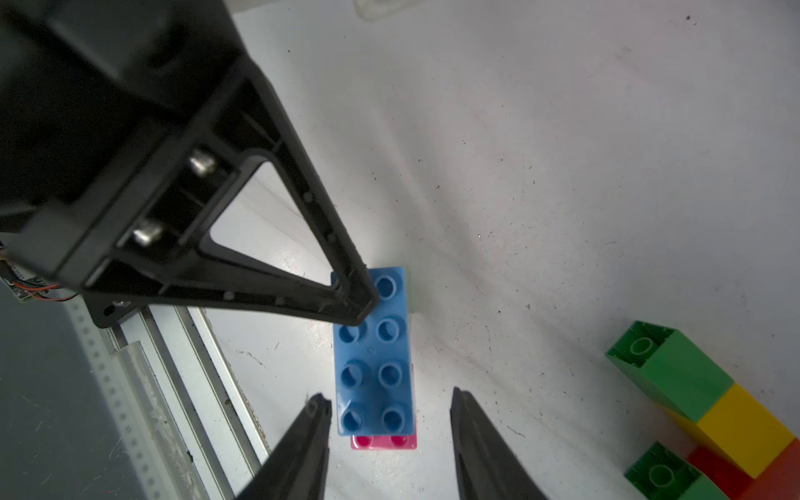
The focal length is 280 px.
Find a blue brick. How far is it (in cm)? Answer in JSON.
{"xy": [371, 346], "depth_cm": 11.5}
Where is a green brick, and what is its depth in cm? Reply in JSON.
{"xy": [654, 353], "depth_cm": 16.3}
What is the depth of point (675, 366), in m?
0.161
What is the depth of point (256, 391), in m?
0.217
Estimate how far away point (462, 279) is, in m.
0.207
